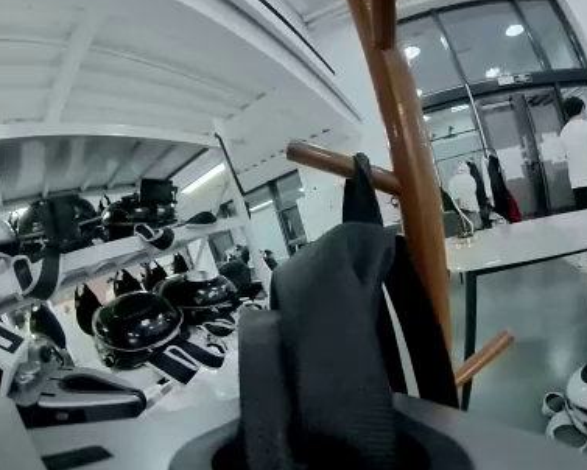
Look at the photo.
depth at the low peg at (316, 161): 7.3 inches
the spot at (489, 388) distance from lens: 31.2 inches
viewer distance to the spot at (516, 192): 118.2 inches
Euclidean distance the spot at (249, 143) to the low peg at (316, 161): 163.8 inches
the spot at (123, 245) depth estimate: 29.1 inches
